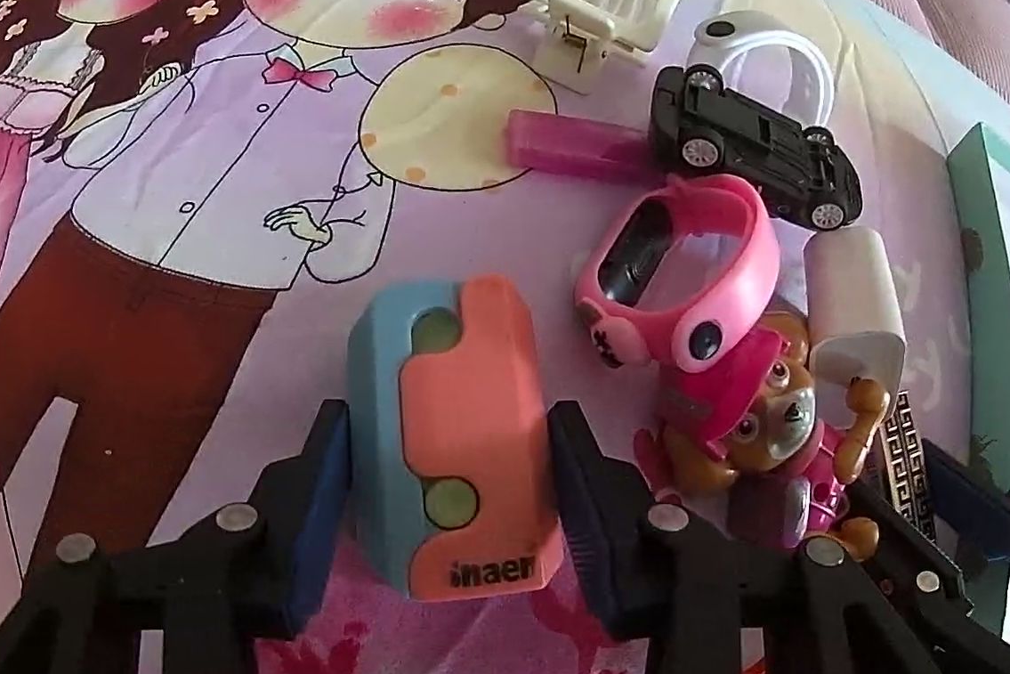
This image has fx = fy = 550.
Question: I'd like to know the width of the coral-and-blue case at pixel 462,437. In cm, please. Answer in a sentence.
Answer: The breadth of the coral-and-blue case at pixel 462,437 is about 4.1 cm.

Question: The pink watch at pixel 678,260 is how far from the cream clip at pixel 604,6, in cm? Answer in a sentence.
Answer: A straight line from the cream clip at pixel 604,6 to the pink watch at pixel 678,260 would be 9.4 cm long.

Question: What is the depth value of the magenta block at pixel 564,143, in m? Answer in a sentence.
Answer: In this image, the depth of the magenta block at pixel 564,143 is roughly 0.158 m.

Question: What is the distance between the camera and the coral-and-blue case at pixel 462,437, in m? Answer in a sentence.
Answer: Seen from the camera, the coral-and-blue case at pixel 462,437 lies at a depth of 0.106 m.

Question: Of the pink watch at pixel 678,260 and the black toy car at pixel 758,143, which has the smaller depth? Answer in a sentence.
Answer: The pink watch at pixel 678,260 and the black toy car at pixel 758,143 differ in depth, and the closer of them is the black toy car.

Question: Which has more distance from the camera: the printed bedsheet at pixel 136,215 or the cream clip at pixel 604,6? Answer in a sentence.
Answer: In terms of distance to the camera, between the cream clip at pixel 604,6 and the printed bedsheet at pixel 136,215 the larger belongs to the cream clip.

